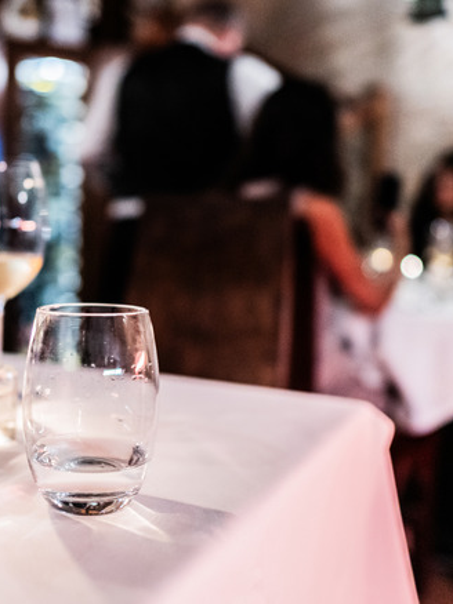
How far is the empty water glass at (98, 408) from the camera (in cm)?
51.3
